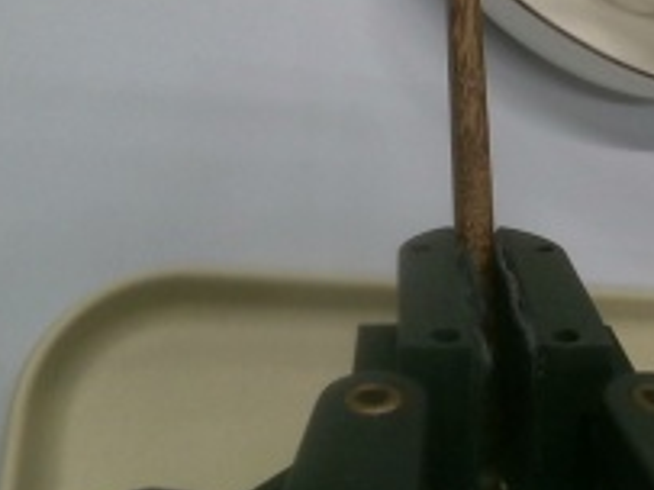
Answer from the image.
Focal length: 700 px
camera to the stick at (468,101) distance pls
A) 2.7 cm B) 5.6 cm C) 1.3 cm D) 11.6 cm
D)

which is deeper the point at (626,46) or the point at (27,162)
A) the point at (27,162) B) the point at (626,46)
B)

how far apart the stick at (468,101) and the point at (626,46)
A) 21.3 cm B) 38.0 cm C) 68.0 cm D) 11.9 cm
A)

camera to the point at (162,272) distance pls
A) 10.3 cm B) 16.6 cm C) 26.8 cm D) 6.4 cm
B)

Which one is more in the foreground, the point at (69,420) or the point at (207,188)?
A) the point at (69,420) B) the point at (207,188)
A)

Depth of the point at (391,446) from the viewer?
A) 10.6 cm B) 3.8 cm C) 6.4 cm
C)

